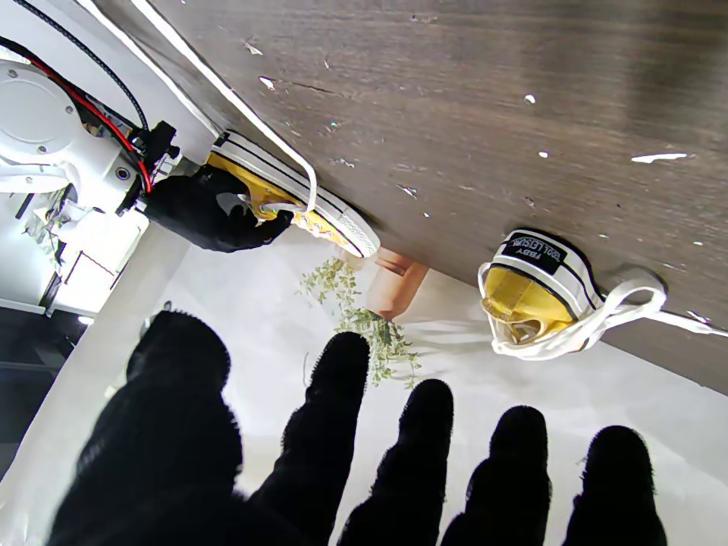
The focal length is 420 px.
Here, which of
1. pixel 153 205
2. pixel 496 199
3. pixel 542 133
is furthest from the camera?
pixel 153 205

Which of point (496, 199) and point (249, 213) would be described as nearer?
point (496, 199)

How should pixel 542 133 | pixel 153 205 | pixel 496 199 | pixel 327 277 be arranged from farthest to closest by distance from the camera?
pixel 327 277 → pixel 153 205 → pixel 496 199 → pixel 542 133

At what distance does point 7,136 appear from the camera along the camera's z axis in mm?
353

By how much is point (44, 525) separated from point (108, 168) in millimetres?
928

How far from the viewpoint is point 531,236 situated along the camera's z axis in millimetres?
291

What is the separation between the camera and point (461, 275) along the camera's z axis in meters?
0.600

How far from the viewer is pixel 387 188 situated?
392 millimetres

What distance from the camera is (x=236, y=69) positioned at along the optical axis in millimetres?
319

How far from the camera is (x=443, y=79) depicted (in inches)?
7.50

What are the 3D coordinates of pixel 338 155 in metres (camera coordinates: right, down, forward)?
(-0.022, -0.105, 0.378)

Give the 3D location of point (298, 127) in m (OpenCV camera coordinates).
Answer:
(-0.056, -0.125, 0.366)

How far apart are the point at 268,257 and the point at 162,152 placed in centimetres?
39.5

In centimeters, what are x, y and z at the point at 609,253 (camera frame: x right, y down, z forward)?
(16.2, -1.3, 26.7)

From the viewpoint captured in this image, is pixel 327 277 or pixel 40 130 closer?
pixel 40 130

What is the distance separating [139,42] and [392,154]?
25.7 cm

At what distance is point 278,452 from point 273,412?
6.9 cm

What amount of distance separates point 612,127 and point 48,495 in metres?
1.208

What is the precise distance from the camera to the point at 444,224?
408 mm

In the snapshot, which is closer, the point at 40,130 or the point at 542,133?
the point at 542,133

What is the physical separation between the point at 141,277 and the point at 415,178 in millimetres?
852

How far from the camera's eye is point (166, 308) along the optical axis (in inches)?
36.34

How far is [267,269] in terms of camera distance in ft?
2.714
